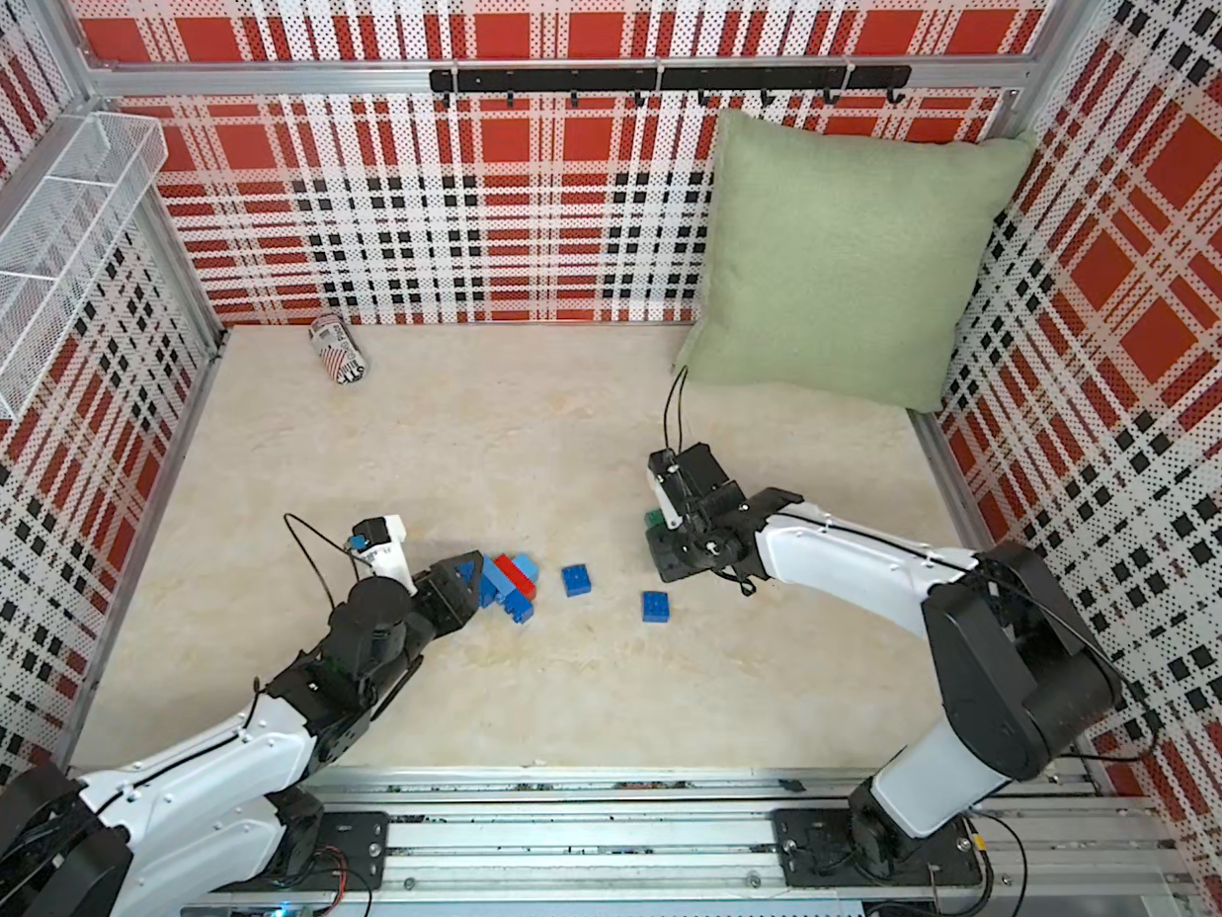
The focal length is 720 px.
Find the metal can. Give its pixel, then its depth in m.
(333, 339), 1.185 m
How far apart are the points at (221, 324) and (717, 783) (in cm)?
104.9
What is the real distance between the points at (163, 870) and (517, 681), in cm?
43.2
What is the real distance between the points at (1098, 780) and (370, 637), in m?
0.851
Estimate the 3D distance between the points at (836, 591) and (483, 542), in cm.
49.5
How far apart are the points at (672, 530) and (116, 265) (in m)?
0.837
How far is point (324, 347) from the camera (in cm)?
118.5
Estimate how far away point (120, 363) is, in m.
1.017
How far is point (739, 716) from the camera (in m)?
0.847
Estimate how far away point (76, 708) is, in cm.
89.3
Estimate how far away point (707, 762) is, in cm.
82.4
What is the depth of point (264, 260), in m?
1.172
